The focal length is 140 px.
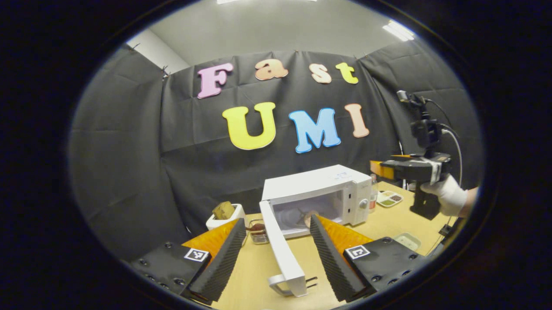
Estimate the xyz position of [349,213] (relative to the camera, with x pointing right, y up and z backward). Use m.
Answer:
(0.336, -0.299, -0.520)

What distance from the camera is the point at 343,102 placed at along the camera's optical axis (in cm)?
102.4

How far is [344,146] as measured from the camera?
3.323 feet

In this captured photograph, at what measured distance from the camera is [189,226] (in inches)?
31.47

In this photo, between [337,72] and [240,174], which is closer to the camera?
[240,174]

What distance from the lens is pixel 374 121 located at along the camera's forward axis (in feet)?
3.42

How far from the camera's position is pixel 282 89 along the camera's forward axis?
0.96 metres

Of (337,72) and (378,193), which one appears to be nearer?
(378,193)

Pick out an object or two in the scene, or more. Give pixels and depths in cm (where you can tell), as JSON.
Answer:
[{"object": "shallow tray", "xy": [403, 240]}, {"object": "white microwave", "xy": [314, 190], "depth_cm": 48.8}, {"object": "small metal rack", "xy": [257, 234], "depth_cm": 53.2}]

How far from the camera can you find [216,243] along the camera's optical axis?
0.08 metres

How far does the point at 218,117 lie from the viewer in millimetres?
871

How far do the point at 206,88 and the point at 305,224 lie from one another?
1.23 m

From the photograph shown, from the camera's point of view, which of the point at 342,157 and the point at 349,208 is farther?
the point at 342,157

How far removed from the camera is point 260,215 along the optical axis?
835mm

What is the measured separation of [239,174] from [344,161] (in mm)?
808

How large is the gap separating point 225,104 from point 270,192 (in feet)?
2.47

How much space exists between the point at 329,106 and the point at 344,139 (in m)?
0.33

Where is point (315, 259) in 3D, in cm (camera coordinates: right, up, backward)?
(15.1, -45.2, -36.9)
